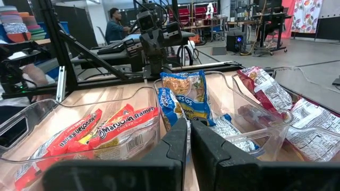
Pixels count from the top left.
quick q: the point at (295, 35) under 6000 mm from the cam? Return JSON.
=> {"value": true}
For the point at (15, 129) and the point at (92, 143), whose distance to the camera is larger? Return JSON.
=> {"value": "point at (15, 129)"}
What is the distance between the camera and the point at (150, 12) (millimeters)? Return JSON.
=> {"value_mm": 533}
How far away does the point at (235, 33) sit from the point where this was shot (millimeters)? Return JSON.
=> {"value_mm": 3792}
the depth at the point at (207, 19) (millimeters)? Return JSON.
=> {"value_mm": 4514}
